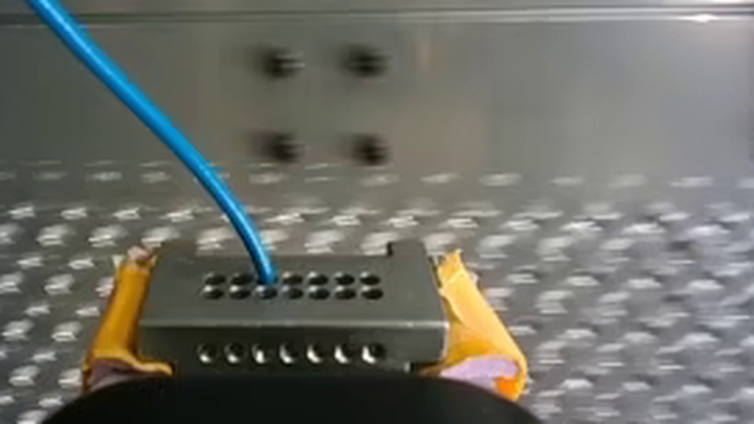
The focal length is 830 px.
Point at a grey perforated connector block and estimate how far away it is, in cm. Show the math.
Position in the image: (347, 314)
Opposite edges: (145, 309), (441, 306)
Size in the image = sqrt((441 - 145)^2 + (309 - 306)^2) = 296 px
True size: about 4.0 cm
Distance = focal length * true size / size in the image = 830 * 4.0 / 296 = 11.2 cm
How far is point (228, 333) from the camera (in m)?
0.11
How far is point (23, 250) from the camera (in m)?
0.31
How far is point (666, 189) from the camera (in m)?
0.28
